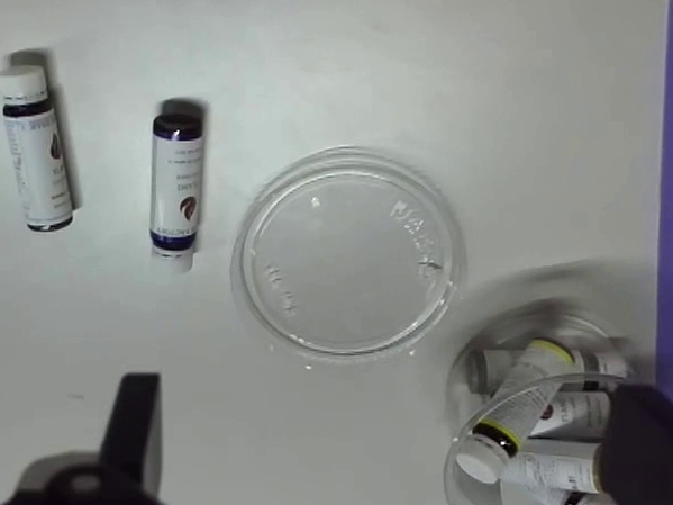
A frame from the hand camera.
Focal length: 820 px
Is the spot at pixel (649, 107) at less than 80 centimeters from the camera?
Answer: Yes.
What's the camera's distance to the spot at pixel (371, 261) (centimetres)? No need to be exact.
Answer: 44
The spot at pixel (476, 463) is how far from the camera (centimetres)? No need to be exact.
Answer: 39
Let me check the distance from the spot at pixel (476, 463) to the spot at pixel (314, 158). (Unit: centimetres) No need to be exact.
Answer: 17
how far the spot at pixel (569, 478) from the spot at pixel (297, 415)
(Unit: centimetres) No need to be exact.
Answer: 15
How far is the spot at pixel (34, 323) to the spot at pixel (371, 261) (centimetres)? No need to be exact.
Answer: 19
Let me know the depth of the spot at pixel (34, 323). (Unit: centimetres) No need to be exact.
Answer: 45
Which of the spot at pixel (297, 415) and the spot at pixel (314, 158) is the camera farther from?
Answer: spot at pixel (297, 415)
